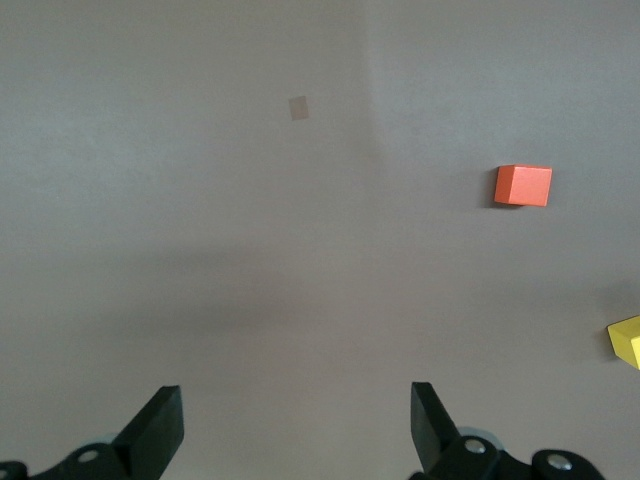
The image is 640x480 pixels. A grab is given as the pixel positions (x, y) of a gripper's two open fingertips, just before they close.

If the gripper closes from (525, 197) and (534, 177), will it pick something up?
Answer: No

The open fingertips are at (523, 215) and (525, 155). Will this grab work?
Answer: Yes

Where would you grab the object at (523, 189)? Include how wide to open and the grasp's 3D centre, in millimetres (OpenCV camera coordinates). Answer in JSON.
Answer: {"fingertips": [[488, 180], [550, 188]], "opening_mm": 84, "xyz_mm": [260, -80, 510]}

